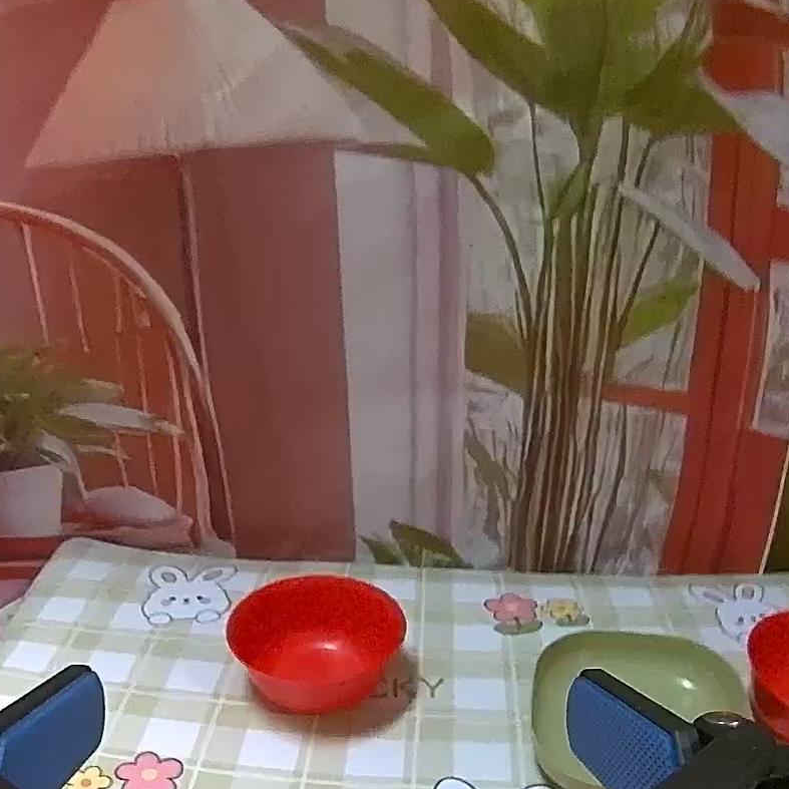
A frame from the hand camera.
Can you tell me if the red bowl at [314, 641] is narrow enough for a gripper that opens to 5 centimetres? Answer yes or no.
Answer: no
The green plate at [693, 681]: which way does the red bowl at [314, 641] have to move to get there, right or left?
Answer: right
